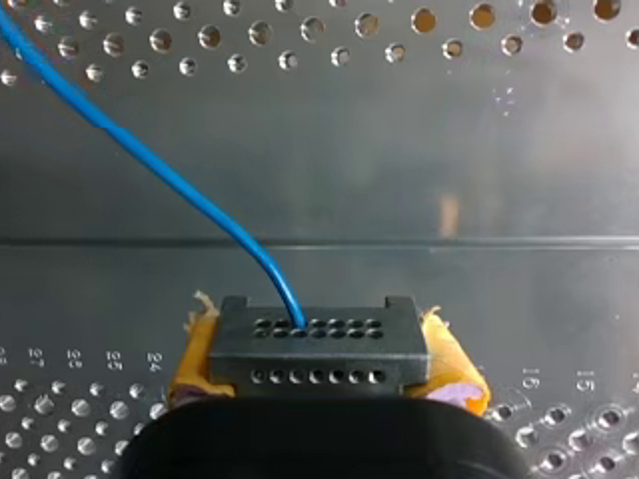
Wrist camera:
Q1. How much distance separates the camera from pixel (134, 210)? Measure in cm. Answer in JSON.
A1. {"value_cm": 25.3}

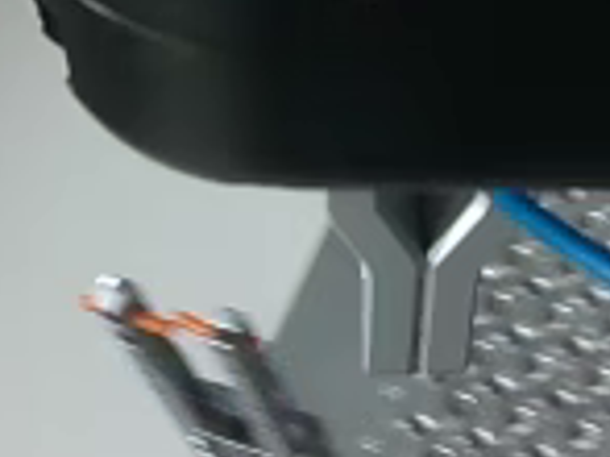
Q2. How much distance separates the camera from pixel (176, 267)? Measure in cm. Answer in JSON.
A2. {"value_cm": 135.2}

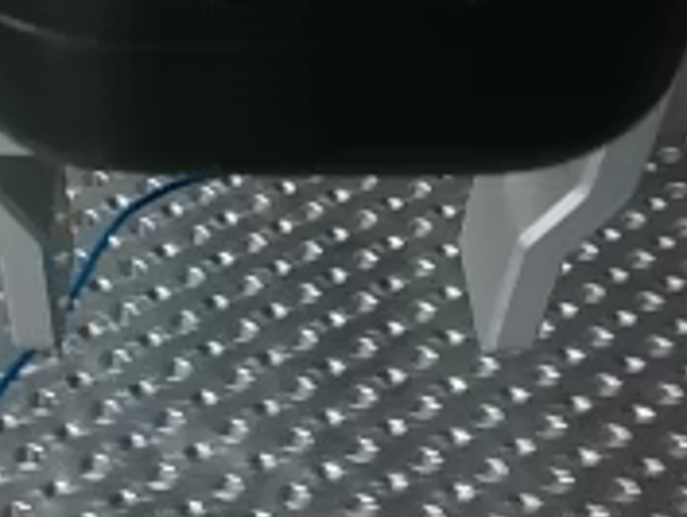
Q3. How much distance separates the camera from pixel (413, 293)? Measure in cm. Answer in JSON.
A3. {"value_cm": 41.7}

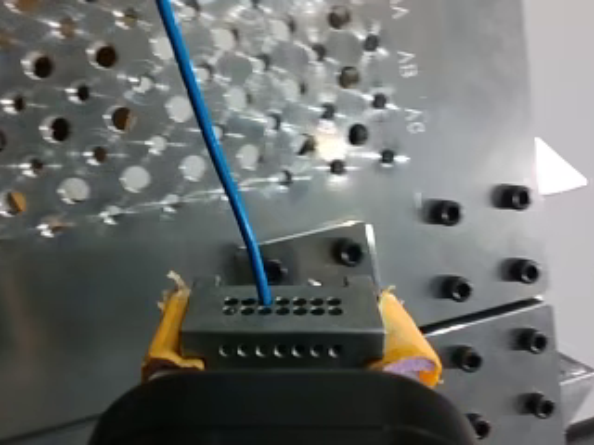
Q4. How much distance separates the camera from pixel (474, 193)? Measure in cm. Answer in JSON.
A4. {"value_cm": 22.0}

